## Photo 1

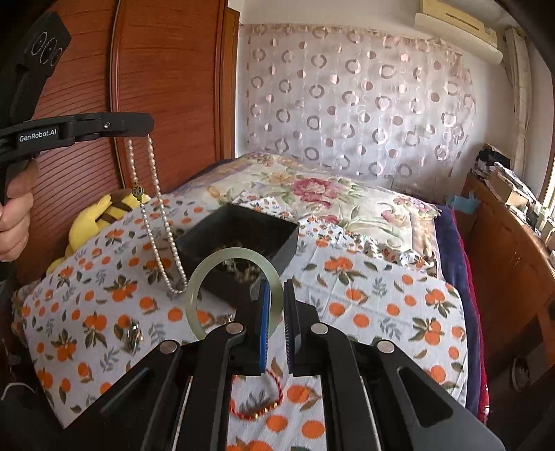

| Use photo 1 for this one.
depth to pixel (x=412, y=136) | 1.485 m |
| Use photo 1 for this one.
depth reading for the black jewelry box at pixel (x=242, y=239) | 0.342 m |
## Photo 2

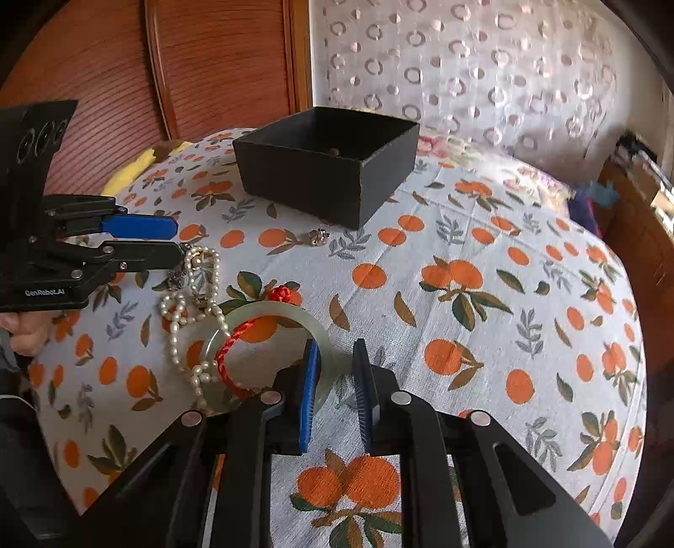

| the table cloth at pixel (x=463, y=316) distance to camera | 0.141 m |
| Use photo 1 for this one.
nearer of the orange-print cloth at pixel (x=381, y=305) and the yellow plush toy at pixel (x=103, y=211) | the orange-print cloth |
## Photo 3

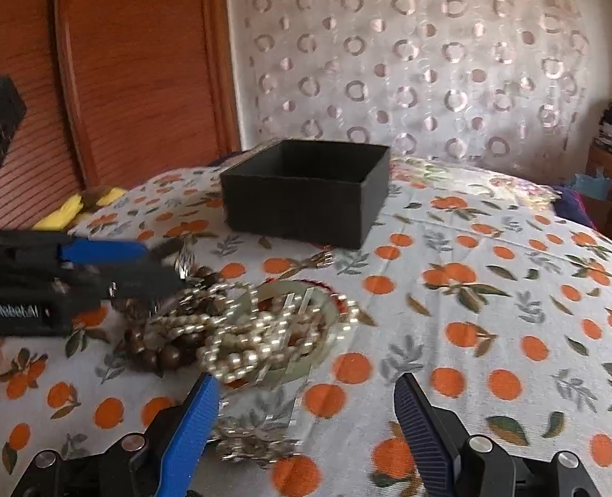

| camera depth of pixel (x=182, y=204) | 0.372 m |
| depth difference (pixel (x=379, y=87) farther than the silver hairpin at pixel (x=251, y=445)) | 1.759 m |
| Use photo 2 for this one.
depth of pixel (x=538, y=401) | 0.103 m |
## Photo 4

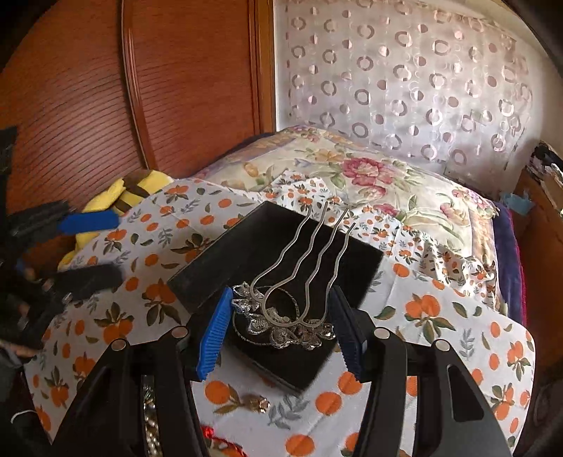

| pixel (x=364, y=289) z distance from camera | 0.148 m |
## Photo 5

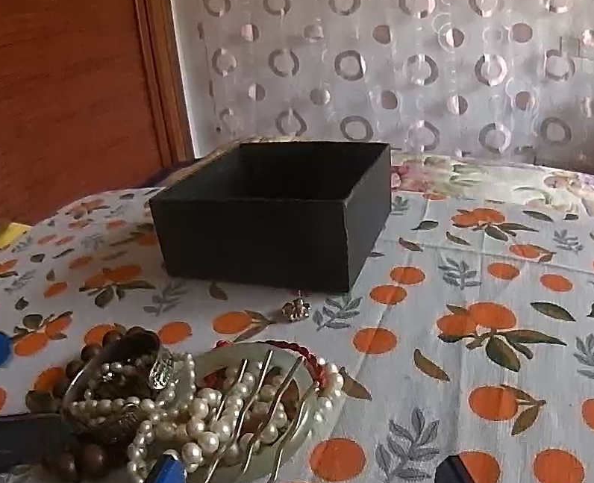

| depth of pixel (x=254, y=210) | 0.253 m |
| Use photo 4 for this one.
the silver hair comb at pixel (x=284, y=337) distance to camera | 0.108 m |
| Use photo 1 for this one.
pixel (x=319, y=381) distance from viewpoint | 0.176 m |
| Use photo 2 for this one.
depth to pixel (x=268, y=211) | 0.211 m |
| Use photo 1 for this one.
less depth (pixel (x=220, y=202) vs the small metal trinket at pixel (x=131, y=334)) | the small metal trinket at pixel (x=131, y=334) |
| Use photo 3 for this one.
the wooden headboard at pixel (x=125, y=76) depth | 0.839 m |
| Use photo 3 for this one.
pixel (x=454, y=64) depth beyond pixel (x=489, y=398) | 1.475 m |
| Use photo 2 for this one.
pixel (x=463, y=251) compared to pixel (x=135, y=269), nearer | pixel (x=135, y=269) |
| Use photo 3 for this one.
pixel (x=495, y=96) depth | 1.601 m |
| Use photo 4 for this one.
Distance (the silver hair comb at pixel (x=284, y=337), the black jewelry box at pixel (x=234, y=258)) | 0.113 m |
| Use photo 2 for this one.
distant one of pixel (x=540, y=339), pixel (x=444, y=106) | pixel (x=444, y=106) |
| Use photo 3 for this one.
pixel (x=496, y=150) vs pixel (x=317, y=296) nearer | pixel (x=317, y=296) |
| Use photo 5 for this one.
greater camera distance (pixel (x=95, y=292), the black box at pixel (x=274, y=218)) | pixel (x=95, y=292) |
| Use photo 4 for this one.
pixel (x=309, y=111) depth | 1.858 m |
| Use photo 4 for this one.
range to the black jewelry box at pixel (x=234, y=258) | 0.205 m |
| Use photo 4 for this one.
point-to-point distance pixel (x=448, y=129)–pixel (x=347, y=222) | 1.524 m |
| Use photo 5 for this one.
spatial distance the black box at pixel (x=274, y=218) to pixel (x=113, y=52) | 1.209 m |
